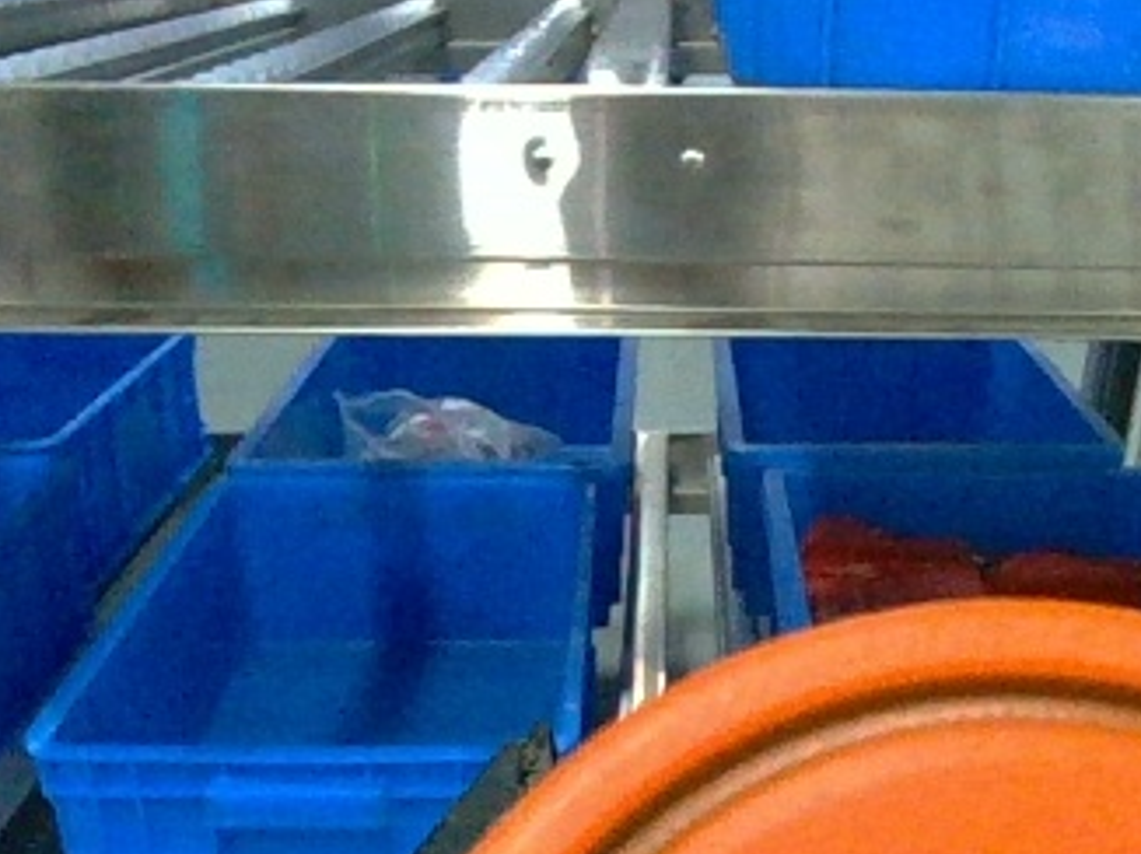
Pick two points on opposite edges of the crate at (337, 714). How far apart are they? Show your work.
True span ≈ 32.0 cm
Opposite edges: (39, 721), (585, 709)
Span in the image = √((585 - 39)² + (721 - 709)²) = 546 px
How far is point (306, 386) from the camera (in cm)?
140.2
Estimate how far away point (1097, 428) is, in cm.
126.9
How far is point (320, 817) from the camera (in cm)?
80.4
